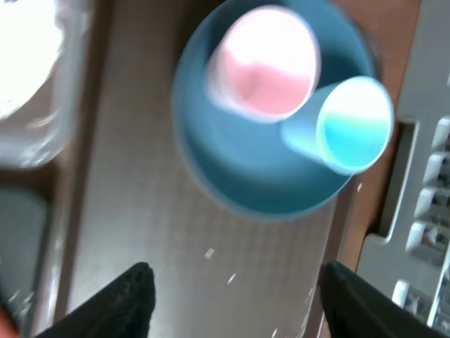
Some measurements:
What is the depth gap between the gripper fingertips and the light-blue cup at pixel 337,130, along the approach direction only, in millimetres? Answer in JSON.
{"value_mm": 208}
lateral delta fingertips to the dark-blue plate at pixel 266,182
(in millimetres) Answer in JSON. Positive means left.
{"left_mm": -33}
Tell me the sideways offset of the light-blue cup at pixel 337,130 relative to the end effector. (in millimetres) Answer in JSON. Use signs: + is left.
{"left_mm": -99}
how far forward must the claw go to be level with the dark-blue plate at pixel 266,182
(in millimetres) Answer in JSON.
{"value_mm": 207}
